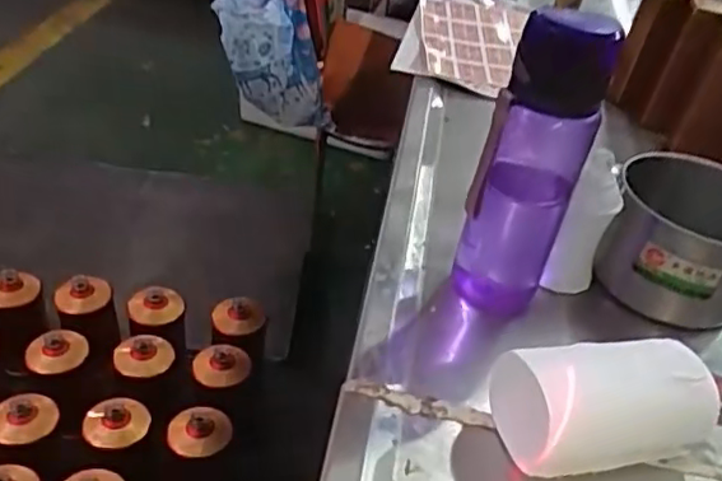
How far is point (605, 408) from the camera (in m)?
0.452
